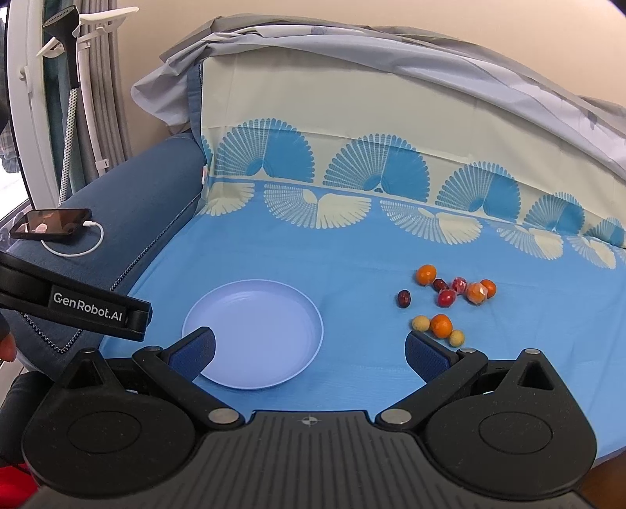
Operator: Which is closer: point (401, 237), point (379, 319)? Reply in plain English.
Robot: Going with point (379, 319).
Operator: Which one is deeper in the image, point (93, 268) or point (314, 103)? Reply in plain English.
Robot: Point (314, 103), it's more distant.
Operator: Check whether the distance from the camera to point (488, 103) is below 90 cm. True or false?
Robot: True.
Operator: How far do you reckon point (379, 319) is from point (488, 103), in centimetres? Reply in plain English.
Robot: Somewhere around 63.1 cm.
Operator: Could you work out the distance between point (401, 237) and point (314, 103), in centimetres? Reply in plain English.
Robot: I'd say 39.1 cm.
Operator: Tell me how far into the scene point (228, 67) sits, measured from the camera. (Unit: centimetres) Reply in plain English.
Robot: Estimated at 62.9 cm.
